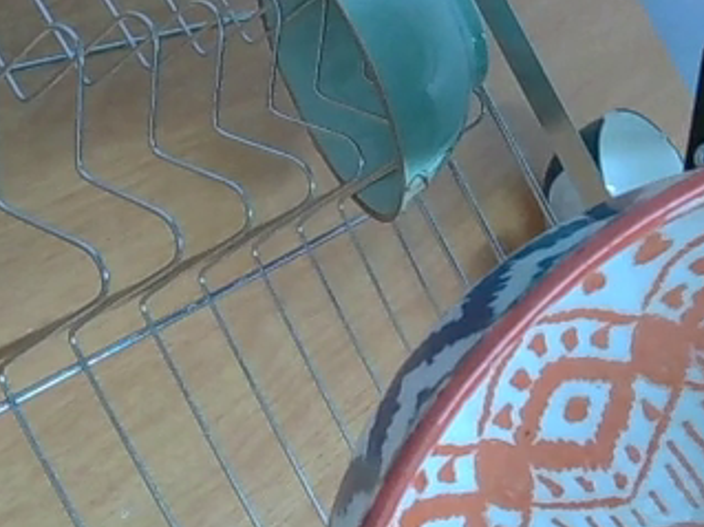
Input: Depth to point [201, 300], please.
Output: 362 millimeters.
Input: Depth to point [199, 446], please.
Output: 343 millimeters.
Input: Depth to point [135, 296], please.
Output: 346 millimeters.
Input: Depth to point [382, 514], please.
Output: 80 millimeters.
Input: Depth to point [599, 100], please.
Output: 655 millimeters.
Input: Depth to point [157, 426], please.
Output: 334 millimeters.
